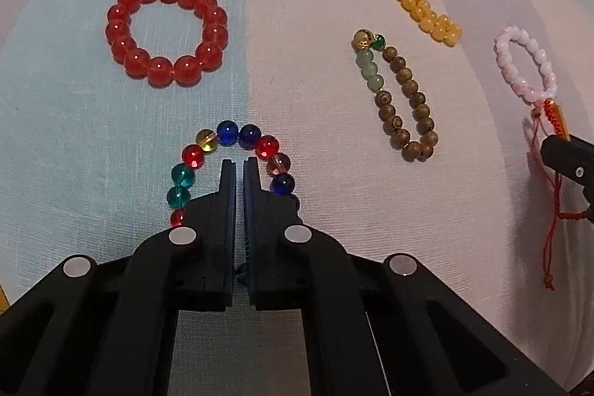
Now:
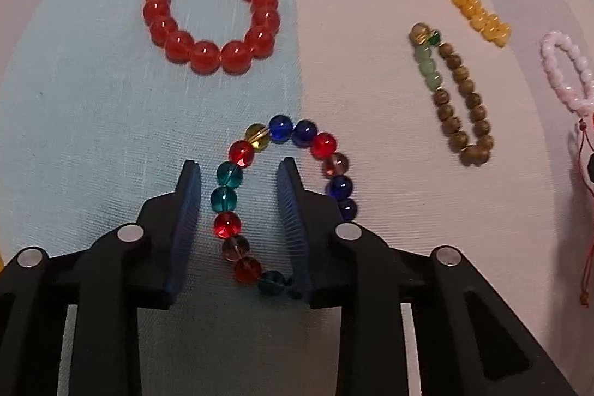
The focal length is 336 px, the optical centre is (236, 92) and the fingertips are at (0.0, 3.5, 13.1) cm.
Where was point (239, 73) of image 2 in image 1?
[190, 85]
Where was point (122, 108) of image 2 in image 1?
[87, 118]
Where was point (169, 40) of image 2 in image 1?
[128, 57]
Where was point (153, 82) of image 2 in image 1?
[114, 94]
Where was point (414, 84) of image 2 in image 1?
[357, 87]
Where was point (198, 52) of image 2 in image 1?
[153, 68]
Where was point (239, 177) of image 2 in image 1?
[191, 177]
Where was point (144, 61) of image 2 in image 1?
[106, 76]
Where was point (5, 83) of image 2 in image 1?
out of view
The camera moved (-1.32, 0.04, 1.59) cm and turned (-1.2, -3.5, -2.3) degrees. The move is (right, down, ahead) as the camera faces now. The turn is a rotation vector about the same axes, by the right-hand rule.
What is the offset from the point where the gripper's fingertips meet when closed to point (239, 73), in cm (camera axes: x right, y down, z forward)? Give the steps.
Same point in image 1: (190, 85)
Lens distortion: small
With the camera's turn undone = (190, 85) rotated by (1.2, 3.5, 2.3) degrees = (211, 77)
Parallax in x = 211 - 239 = -28 px
Pixels from centre = 211 - 236 = -25 px
Depth = (focal length * move right - pixels from centre * move ahead) / parallax = (336 * (-1.32) - (-25) * 1.59) / (-28) = (-443.52 - (-39.75)) / (-28) = -403.77 / (-28) = 14.4 cm
Right of the camera = (x - centre x) * depth / focal length = (239 - 236) * 14.4 / 336 = 0.1 cm
Down from the camera = (y - centre y) * depth / focal length = (73 - 92) * 14.4 / 336 = -0.8 cm
Offset = (right, down, depth) - fingertips = (0.1, -0.8, 14.4) - (0.0, 3.5, 13.1) = (0.1, -4.3, 1.3) cm
Is that point where the fingertips would close? no
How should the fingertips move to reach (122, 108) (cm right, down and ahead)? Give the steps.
Same point in image 1: (87, 118)
Lens distortion: too large to triangulate
Depth by eye: about 13.7 cm
Right of the camera: about -4.9 cm
Down from the camera: about 0.7 cm
Offset = (right, down, depth) - fingertips = (-4.9, 0.7, 13.7) - (0.0, 3.5, 13.1) = (-4.9, -2.8, 0.6) cm
Is that point where the fingertips would close? no
